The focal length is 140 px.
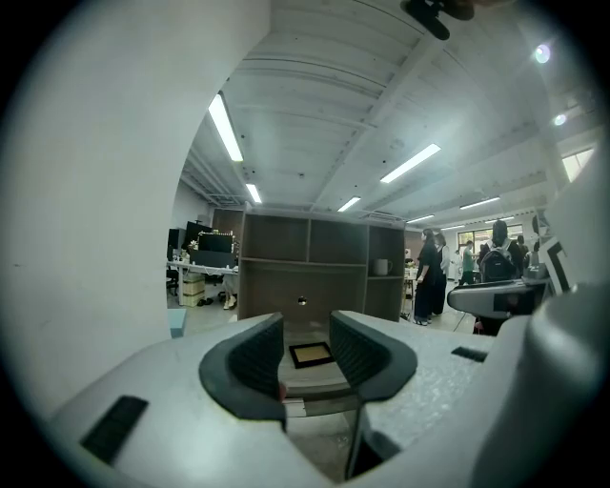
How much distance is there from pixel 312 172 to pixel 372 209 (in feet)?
7.889

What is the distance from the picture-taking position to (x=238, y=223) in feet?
13.567

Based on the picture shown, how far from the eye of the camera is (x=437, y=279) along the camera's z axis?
1.830m

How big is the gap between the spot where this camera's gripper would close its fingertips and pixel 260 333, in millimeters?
53

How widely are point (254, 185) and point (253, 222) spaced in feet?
9.250

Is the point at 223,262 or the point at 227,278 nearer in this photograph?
the point at 223,262

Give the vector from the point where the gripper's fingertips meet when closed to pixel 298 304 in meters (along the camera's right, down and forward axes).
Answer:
(-0.045, 0.293, 0.661)

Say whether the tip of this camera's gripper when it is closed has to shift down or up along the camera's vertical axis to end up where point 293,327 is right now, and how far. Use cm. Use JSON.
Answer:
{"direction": "down", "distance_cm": 37.8}

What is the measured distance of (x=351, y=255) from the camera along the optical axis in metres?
0.830

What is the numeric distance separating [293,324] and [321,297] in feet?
0.712

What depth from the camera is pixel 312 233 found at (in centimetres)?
81.0

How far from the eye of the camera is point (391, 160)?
7.446 ft

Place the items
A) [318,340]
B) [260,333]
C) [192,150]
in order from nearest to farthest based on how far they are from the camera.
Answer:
1. [260,333]
2. [318,340]
3. [192,150]

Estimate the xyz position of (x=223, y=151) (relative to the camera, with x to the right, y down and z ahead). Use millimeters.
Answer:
(-1561, -1760, 2254)

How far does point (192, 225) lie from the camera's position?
335.6 cm

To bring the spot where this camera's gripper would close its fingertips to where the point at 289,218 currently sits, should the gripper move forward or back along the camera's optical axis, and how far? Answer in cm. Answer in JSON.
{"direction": "forward", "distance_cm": 59.0}

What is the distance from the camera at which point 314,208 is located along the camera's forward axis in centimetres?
471.5

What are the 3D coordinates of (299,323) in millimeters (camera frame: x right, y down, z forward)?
(-30, 436, 718)

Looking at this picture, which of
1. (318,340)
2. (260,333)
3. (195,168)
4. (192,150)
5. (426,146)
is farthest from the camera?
(195,168)

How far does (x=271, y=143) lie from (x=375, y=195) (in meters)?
3.131

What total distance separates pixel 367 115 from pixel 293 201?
3329mm

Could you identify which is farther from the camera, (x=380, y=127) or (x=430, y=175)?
(x=430, y=175)

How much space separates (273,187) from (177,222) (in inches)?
108.16

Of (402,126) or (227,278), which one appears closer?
(402,126)

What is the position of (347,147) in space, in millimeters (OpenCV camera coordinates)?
(702, -1604, 2095)

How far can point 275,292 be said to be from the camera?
2.495 feet

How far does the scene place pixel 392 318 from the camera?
2.474 ft
